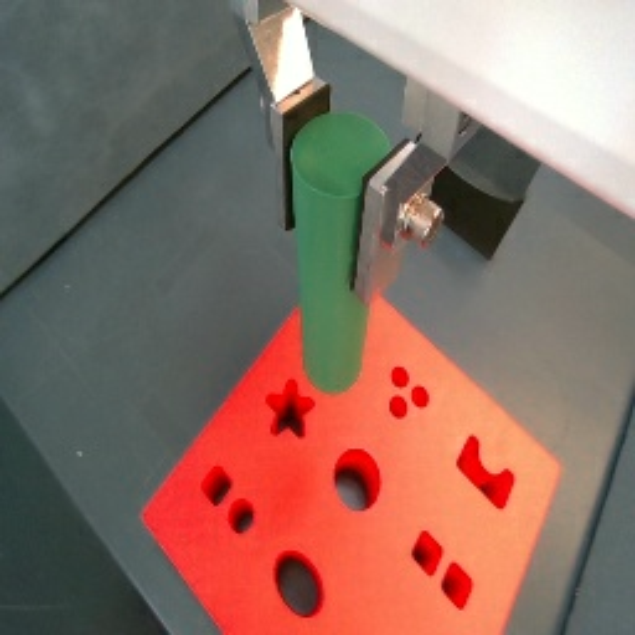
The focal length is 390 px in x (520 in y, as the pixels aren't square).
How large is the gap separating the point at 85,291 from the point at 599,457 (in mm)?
512

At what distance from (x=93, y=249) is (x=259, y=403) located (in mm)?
242

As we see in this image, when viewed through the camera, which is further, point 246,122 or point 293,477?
point 246,122

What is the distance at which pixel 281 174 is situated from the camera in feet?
0.453

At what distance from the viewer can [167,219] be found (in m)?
0.431

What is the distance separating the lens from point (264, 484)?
0.286 m

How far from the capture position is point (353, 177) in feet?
0.403

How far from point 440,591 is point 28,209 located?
0.453 m

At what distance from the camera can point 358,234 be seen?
0.132m

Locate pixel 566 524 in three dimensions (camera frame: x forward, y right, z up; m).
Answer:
(0.334, 0.223, -0.133)

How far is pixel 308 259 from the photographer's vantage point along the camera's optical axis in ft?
0.468

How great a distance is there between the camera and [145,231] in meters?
0.424

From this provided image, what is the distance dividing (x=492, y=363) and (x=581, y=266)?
157 mm

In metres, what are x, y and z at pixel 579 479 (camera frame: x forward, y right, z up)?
(0.349, 0.244, -0.109)

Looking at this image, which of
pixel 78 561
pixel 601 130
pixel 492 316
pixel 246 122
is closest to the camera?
pixel 601 130

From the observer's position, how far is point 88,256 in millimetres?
408

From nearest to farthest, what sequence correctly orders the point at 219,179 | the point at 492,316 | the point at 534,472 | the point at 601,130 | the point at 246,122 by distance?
1. the point at 601,130
2. the point at 534,472
3. the point at 492,316
4. the point at 219,179
5. the point at 246,122

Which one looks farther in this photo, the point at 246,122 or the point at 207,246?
the point at 246,122

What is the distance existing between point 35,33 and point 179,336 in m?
0.267

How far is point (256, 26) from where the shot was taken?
119mm

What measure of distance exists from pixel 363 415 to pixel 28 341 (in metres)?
0.321

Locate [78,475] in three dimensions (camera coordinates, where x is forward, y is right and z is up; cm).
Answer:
(32.8, -19.7, -9.9)

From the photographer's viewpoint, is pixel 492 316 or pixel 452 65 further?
pixel 492 316
